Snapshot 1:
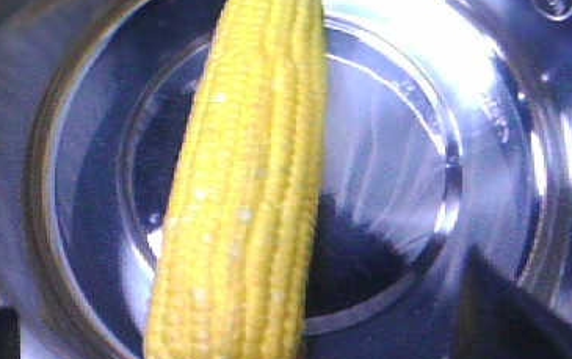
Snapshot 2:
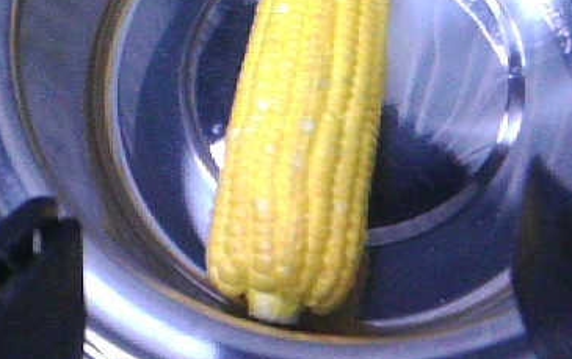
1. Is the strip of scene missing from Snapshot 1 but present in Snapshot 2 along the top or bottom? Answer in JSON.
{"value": "bottom"}
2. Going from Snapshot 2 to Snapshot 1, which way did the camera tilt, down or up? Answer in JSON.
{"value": "up"}
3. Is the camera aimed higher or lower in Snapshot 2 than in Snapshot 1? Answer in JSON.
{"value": "lower"}
